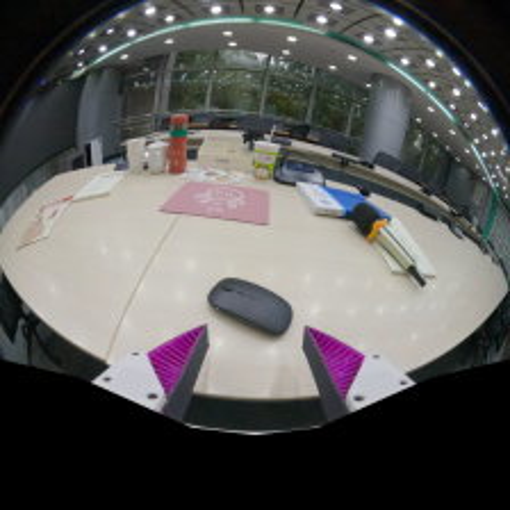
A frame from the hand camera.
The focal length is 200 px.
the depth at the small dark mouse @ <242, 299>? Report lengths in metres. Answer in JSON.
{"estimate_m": 0.236}

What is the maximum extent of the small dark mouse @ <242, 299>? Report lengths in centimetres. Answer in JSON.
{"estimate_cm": 10.3}

